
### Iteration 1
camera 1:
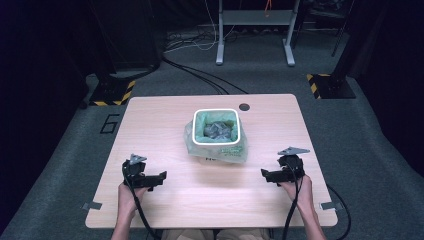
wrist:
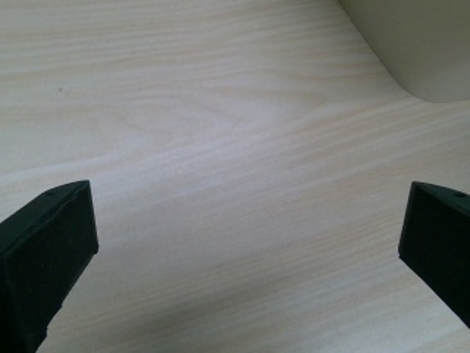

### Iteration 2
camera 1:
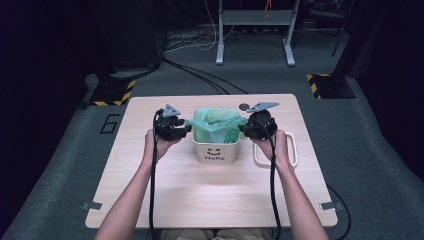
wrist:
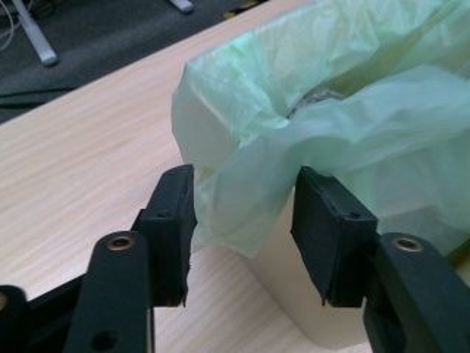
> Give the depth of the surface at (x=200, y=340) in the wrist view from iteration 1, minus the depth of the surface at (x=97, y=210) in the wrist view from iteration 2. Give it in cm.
-15.2 cm.
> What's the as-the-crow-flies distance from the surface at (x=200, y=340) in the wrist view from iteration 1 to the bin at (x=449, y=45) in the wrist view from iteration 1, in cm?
19.4 cm.
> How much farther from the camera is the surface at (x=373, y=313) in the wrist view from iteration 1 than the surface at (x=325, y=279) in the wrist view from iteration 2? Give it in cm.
6.1 cm.
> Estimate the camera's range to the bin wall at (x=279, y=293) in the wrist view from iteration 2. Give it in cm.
22.0 cm.
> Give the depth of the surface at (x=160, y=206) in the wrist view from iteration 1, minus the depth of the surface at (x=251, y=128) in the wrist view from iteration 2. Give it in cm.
3.6 cm.
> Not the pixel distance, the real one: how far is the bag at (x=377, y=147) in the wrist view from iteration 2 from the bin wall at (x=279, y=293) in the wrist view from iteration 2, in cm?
15.1 cm.
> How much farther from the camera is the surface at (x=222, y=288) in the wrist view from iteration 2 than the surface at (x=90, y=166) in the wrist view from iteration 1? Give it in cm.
8.9 cm.
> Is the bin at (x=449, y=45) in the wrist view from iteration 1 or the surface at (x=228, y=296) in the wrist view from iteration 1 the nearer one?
The surface at (x=228, y=296) in the wrist view from iteration 1.
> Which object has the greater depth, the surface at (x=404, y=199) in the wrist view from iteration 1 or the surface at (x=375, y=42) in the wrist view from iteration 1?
The surface at (x=375, y=42) in the wrist view from iteration 1.
